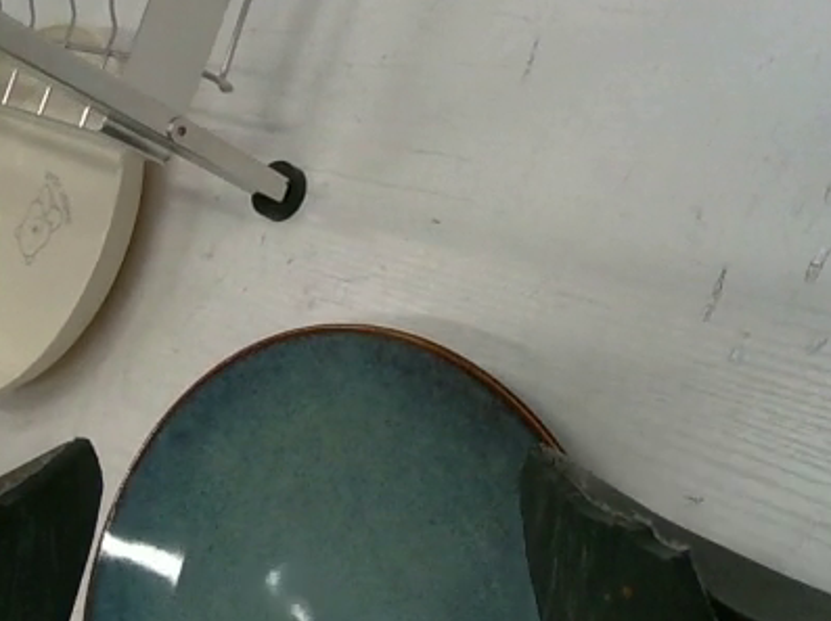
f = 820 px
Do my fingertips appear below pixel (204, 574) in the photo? No.
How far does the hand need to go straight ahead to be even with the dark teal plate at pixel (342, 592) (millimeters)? 31 mm or so.
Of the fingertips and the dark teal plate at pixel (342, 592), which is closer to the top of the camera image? The fingertips are closer to the top edge than the dark teal plate at pixel (342, 592).
